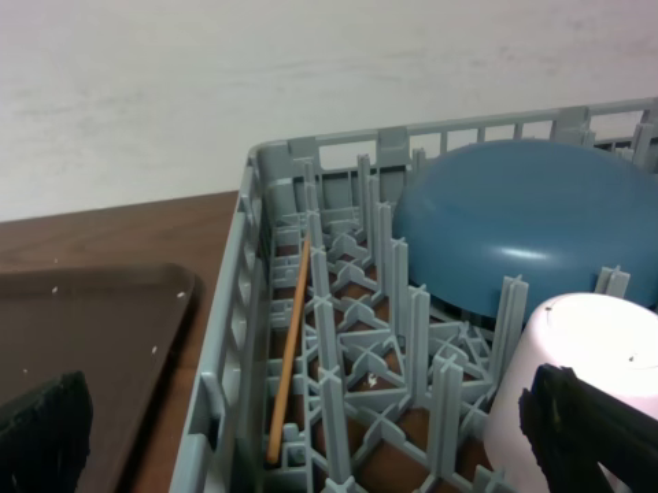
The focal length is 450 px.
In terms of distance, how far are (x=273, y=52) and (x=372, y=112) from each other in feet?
0.480

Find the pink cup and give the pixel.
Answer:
[592, 377]

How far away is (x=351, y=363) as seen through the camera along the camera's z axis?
315 mm

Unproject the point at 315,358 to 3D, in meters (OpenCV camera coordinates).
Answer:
(-0.010, 0.080, 0.319)

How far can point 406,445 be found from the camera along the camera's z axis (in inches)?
9.92

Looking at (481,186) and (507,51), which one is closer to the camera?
(481,186)

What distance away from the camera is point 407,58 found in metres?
0.555

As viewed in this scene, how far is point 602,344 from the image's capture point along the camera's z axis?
18.1cm

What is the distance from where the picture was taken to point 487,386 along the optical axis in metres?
0.284

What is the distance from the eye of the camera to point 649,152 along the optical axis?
50.1cm

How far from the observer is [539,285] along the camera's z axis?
0.884 ft

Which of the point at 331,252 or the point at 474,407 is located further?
the point at 331,252

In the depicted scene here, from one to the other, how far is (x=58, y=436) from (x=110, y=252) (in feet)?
1.495

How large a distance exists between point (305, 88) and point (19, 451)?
21.27 inches

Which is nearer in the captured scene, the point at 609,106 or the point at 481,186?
the point at 481,186

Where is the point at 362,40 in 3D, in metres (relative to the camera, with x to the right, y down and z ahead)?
(0.040, -0.250, 0.539)

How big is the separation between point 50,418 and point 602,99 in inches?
28.07

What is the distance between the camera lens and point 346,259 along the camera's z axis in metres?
0.431
